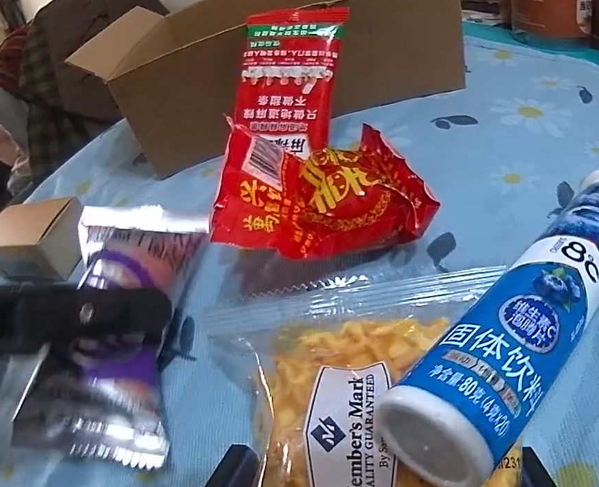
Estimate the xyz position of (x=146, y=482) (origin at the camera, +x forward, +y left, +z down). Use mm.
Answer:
(131, 60, 82)

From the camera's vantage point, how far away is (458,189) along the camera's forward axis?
193 millimetres

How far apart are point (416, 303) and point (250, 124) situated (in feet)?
0.447

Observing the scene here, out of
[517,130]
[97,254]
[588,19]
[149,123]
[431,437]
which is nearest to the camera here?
[431,437]

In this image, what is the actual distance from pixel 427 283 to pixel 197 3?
416mm

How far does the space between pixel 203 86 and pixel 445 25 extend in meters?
0.156

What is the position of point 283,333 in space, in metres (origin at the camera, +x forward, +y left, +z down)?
(0.160, 0.006, 0.034)

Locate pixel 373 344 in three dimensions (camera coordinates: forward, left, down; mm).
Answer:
(119, -21, 29)

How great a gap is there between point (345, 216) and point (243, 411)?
0.081 metres

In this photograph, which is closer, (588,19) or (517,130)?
(517,130)

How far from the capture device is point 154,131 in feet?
0.899

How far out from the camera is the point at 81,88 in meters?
0.746

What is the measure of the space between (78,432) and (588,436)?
172 millimetres

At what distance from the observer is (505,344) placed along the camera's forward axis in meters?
0.084

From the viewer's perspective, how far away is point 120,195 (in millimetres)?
302

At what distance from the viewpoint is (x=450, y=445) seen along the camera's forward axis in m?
0.072

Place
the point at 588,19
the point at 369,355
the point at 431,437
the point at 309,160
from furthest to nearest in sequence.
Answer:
the point at 588,19 → the point at 309,160 → the point at 369,355 → the point at 431,437

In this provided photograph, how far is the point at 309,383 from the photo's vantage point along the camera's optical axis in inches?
4.36

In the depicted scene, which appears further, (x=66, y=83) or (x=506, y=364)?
(x=66, y=83)

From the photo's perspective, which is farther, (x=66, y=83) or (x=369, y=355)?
(x=66, y=83)

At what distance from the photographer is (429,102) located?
0.267 metres

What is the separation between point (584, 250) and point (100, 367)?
16.6 cm

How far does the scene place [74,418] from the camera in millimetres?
130
